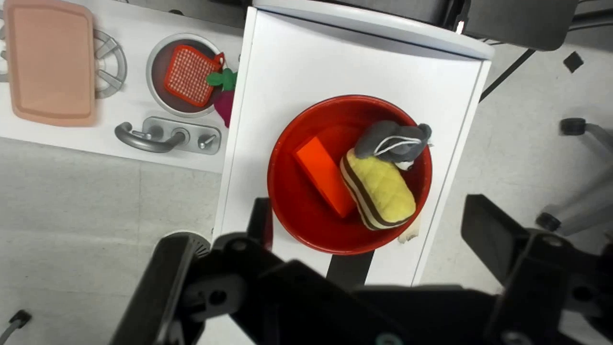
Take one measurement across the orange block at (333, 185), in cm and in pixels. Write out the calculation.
True size: about 9.1 cm
Opposite edges: (304, 144), (350, 210)
Size in pixels = sqrt((350 - 304)^2 + (210 - 144)^2) = 80 px
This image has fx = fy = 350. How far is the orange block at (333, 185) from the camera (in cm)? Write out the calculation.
Distance = focal length * true size / size in pixels = 350 * 9.1 / 80 = 39.8 cm
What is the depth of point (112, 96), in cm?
71.1
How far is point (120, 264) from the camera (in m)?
1.320
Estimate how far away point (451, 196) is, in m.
1.396
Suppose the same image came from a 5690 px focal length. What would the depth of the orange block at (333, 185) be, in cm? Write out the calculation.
Distance = focal length * true size / size in pixels = 5690 * 9.1 / 80 = 647.2 cm
